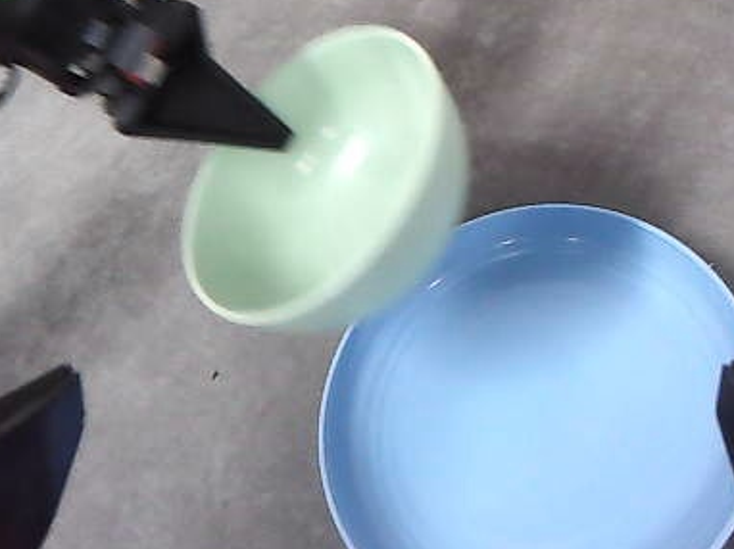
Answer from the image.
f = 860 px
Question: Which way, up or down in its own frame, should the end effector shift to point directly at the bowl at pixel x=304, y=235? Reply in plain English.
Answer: For pointing at the bowl at pixel x=304, y=235, the required vertical shift in the tool frame is down.

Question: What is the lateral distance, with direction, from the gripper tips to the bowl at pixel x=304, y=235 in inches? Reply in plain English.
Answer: Roughly 1.9in to the left for the bowl at pixel x=304, y=235.

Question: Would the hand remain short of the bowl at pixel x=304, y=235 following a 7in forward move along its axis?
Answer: Yep.

